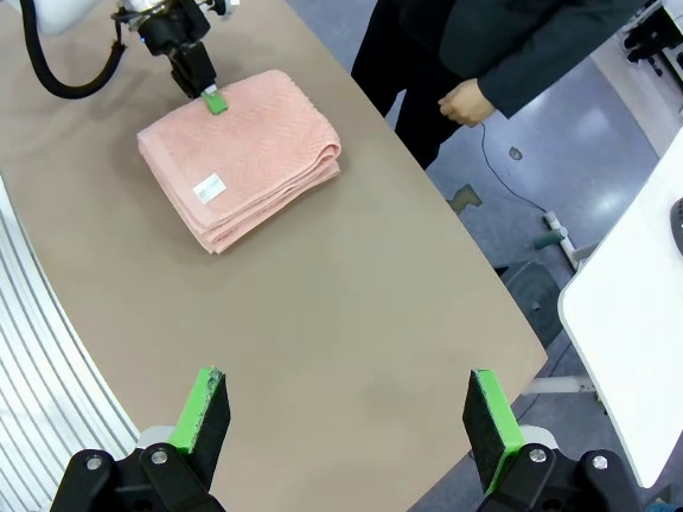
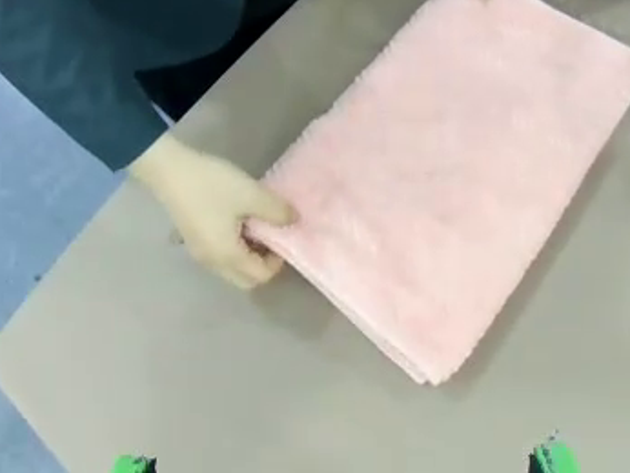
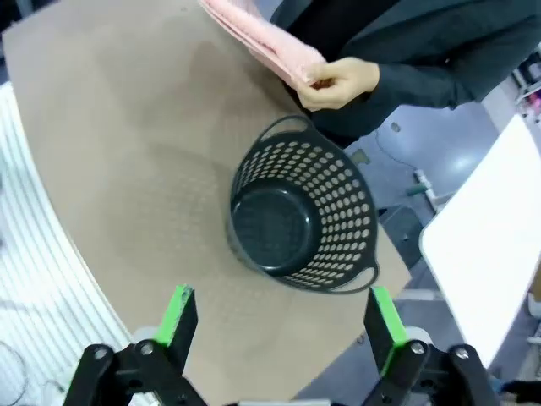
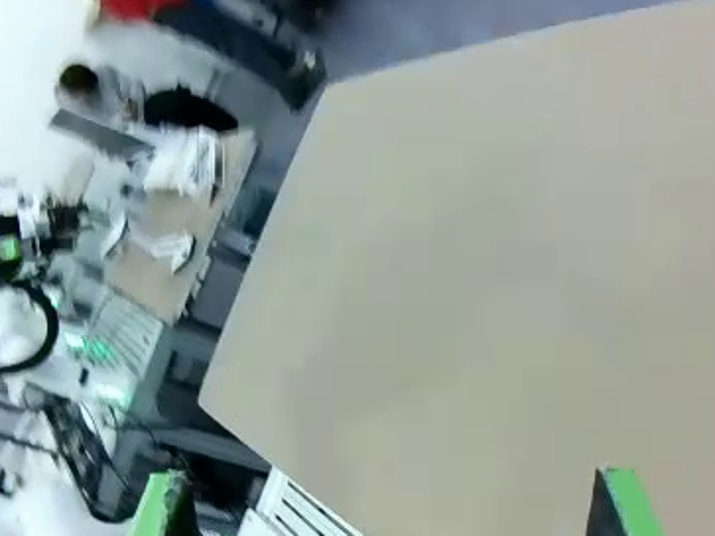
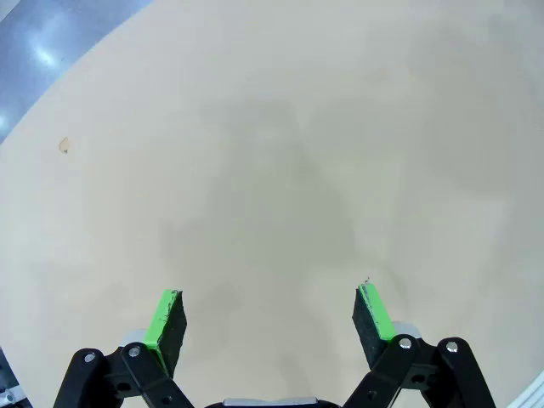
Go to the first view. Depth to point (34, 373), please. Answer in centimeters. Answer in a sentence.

The scene depth at point (34, 373) is 57.6 cm.

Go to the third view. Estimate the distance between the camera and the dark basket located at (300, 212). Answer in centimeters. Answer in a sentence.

The dark basket located at (300, 212) appears at a camera distance of 66.1 cm.

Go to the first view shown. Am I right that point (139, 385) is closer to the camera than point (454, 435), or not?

yes

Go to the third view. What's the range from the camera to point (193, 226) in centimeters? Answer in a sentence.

From where the picture was taken, point (193, 226) is about 58.9 cm away.

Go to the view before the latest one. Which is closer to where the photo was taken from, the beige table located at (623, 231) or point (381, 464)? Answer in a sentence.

Looking at the beige table located at (623, 231) and point (381, 464), the camera sits closer to the beige table located at (623, 231).

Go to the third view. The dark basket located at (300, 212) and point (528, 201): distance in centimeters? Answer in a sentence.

The straight-line distance between the dark basket located at (300, 212) and point (528, 201) is 118.0 cm.

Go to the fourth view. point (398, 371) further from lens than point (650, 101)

yes

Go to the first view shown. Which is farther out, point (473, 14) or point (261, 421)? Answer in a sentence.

Between point (473, 14) and point (261, 421), the one lying at greater depth is point (473, 14).

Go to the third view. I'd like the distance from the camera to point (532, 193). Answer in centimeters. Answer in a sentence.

In camera coordinates, point (532, 193) has a depth of 107.3 cm.

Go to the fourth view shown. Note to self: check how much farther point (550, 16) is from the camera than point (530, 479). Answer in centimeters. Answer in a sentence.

Relative to point (530, 479), point (550, 16) is further back by 173.7 cm.

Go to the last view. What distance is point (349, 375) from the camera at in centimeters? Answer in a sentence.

The estimated depth of point (349, 375) from the camera is 22.4 cm.

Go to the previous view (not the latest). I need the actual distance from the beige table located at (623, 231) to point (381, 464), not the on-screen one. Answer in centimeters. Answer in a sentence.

A straight line from the beige table located at (623, 231) to point (381, 464) would be 34.2 cm long.

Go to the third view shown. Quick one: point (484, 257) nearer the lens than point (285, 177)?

no

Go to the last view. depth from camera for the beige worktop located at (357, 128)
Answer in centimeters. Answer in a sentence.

The beige worktop located at (357, 128) sits 24.8 cm from the camera.

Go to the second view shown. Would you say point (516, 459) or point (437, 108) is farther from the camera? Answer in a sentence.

For point (516, 459) versus point (437, 108), the deeper object is point (437, 108).

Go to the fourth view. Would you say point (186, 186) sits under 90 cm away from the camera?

no

